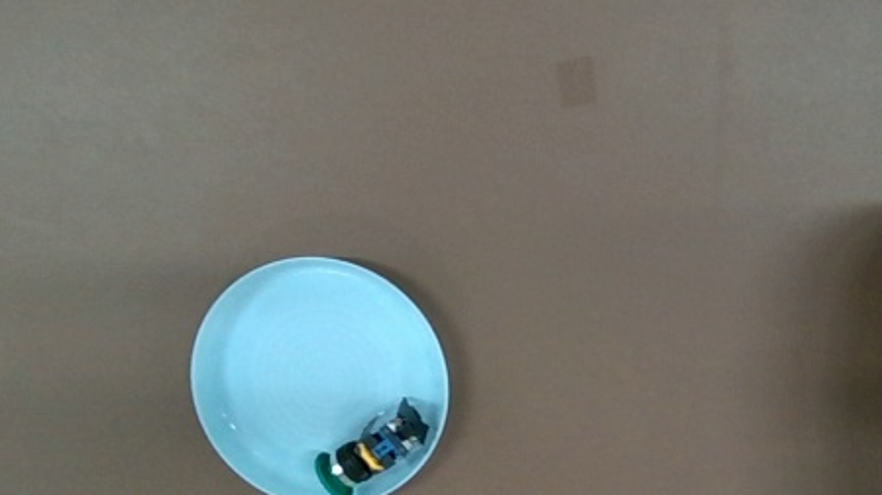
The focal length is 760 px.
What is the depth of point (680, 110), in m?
0.50
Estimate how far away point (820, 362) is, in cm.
52.7
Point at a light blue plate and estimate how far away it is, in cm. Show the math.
Pixel: (311, 348)
Opposite edges: (226, 289), (411, 474)
Span in the image = sqrt((411 - 226)**2 + (474 - 289)**2) = 262 px
Real span ~ 18.3 cm
Distance from the camera = focal length * real span / span in the image = 760 * 18.3 / 262 = 53.1 cm
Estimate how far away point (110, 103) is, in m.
0.52
